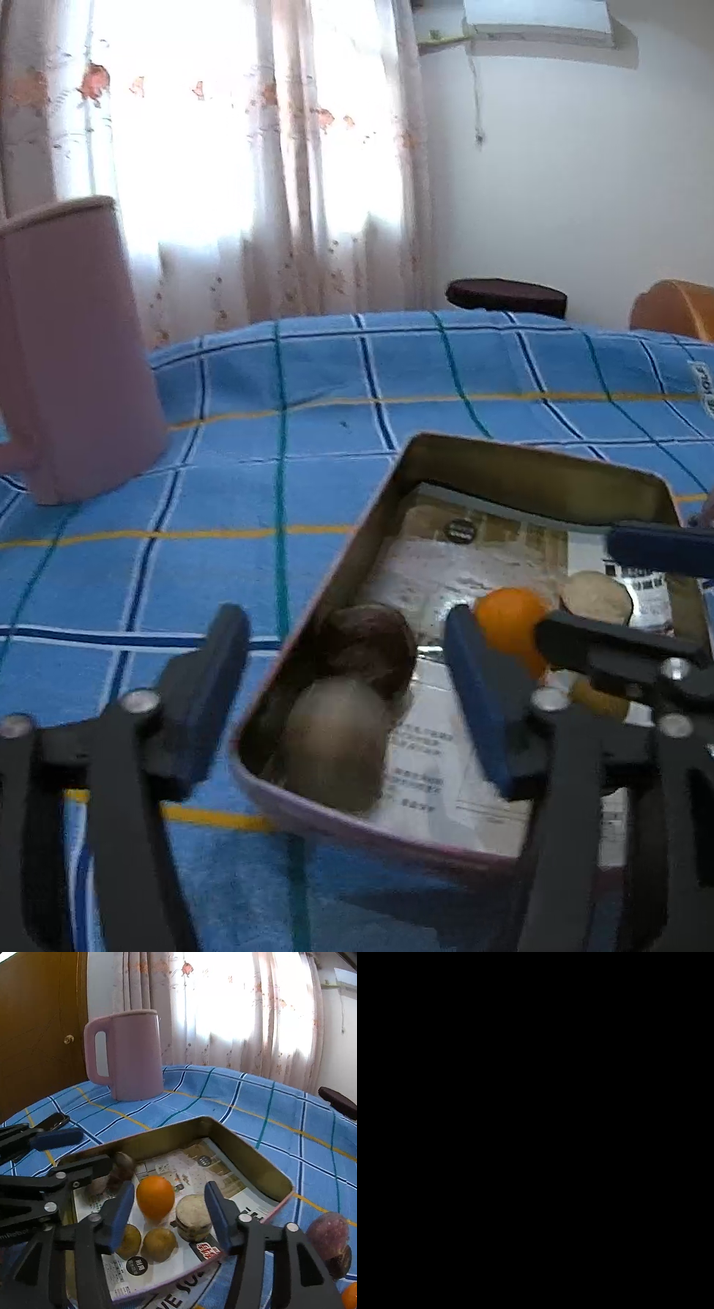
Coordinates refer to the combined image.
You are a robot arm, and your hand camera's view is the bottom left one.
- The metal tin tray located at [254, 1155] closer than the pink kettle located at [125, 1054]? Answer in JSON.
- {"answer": true}
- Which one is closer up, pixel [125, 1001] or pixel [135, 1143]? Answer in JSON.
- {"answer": "pixel [135, 1143]"}
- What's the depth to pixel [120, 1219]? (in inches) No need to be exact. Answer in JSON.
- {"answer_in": 3}
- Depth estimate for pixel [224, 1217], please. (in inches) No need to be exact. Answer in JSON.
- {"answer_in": 3}
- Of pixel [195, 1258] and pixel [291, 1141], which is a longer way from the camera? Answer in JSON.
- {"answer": "pixel [291, 1141]"}
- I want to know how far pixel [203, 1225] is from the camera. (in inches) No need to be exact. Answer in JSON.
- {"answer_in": 4}
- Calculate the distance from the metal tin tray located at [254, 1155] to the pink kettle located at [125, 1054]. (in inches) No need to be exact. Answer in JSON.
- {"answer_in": 13}
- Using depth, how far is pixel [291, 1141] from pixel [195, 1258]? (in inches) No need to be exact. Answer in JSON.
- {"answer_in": 10}
